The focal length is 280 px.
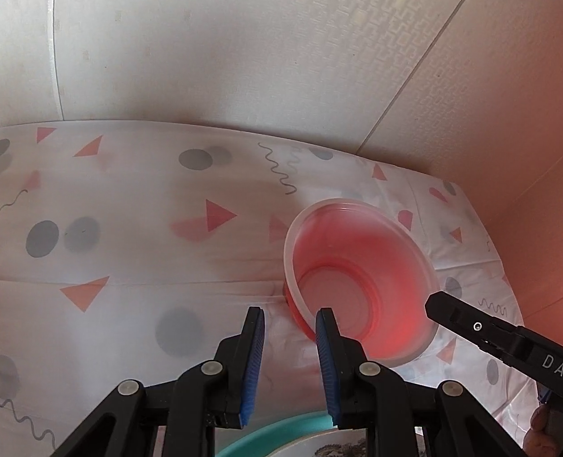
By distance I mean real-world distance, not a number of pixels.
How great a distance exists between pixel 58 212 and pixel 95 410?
0.566ft

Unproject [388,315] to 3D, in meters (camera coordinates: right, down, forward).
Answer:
(0.074, 0.059, 0.173)

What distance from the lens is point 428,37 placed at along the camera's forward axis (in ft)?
0.749

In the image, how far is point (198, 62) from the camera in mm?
221

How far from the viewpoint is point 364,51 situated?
24.4 centimetres

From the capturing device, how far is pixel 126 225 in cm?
17.7

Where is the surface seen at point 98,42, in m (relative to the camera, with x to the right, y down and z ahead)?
(-0.166, -0.172, 0.166)

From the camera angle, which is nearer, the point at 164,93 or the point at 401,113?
the point at 164,93

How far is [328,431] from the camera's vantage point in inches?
4.38

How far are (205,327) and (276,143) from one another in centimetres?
20.1

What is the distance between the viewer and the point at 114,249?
0.164 meters

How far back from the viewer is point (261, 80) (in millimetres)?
257

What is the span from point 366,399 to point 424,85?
0.366 meters

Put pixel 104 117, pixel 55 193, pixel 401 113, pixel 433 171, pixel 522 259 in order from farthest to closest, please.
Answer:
pixel 522 259, pixel 433 171, pixel 401 113, pixel 104 117, pixel 55 193

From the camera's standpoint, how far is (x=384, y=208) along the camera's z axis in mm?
282

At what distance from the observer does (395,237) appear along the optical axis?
0.177 m

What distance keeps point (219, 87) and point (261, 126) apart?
74 millimetres

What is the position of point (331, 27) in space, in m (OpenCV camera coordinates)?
(0.047, -0.200, 0.215)

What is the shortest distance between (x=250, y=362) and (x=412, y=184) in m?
0.325

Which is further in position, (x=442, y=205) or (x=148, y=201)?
(x=442, y=205)

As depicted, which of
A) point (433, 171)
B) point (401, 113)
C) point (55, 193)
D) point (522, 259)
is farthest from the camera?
point (522, 259)

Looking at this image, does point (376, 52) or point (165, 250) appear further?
point (376, 52)

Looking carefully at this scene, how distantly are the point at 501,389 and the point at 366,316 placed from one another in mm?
227
